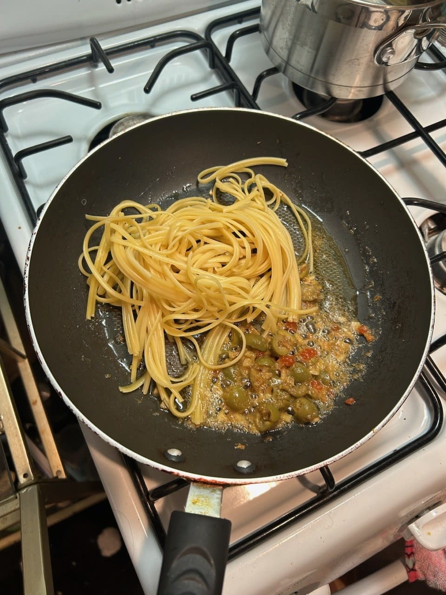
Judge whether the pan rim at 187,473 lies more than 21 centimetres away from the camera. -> yes
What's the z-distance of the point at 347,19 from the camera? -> Somewhere near 44.7 centimetres.
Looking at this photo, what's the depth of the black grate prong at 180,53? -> It's 54.0 centimetres away.
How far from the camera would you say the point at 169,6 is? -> Looks like 57.1 centimetres.
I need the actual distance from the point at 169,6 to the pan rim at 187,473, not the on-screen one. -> That's roughly 43.5 centimetres.
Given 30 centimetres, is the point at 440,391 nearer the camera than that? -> no
